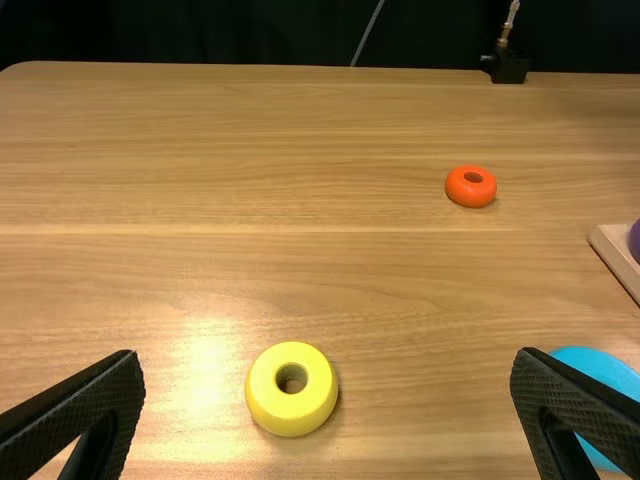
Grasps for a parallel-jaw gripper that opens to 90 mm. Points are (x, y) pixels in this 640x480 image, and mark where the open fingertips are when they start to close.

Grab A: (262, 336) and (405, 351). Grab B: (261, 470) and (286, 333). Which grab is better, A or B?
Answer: B

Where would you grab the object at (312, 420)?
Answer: [[226, 400], [355, 389]]

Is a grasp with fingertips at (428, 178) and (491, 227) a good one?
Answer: No

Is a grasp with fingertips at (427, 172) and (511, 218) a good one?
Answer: Yes

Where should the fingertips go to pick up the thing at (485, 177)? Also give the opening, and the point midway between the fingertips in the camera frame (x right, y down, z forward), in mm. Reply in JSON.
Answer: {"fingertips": [[433, 181], [506, 203]], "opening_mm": 65, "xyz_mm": [129, -41, 346]}

